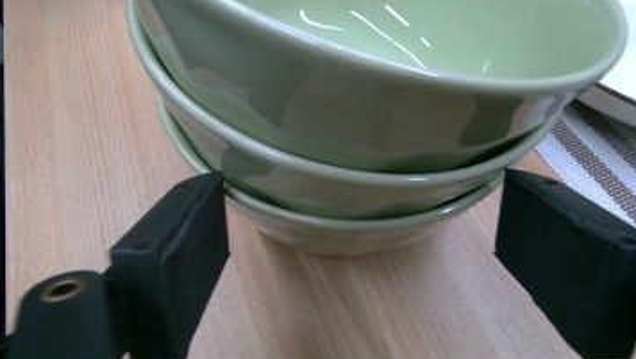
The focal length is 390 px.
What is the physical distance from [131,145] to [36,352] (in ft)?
0.496

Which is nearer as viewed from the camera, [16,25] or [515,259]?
[515,259]

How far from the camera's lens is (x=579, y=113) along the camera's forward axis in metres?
0.198

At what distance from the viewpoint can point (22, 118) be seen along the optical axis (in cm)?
19.6

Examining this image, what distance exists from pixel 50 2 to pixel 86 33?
45mm

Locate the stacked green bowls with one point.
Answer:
(354, 86)

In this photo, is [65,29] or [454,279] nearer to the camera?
[454,279]

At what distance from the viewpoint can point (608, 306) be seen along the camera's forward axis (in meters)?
0.066

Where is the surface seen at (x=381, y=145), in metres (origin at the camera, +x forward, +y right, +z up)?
(0.080, 0.013, 0.007)

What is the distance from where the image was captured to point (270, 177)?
0.095m

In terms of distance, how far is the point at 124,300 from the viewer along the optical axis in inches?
2.58

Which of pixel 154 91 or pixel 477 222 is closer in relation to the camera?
pixel 477 222

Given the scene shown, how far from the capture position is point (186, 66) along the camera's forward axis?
0.269ft

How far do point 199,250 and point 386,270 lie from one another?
9.5cm

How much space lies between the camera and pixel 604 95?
165 millimetres

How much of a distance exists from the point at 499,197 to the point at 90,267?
17.4 cm

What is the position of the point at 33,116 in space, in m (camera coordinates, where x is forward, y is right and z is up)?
(0.197, -0.143, 0.032)

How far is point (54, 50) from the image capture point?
0.223m
